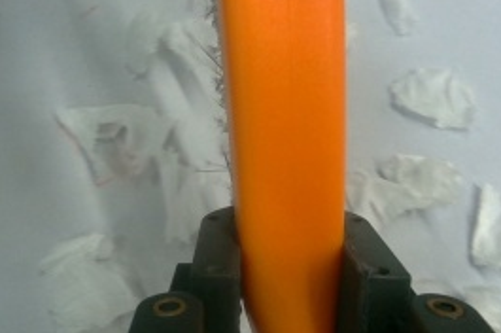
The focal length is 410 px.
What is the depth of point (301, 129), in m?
0.078
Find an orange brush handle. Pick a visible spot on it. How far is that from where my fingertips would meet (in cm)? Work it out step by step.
Where the fingertips would meet: at (277, 243), depth ≈ 11.2 cm
Orange brush handle: at (282, 40), depth ≈ 7.3 cm
Forward = object depth − fingertip depth = 7.3 − 11.2 = -3.9 cm
Right of the fingertips ≈ -0.2 cm
Down from the fingertips ≈ -3.8 cm
Distance = √(forward² + right² + down²) = √((-3.9)² + (-0.2)² + (-3.8)²) = 5.4 cm
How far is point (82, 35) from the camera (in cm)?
24.3
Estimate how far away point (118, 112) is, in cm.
22.4
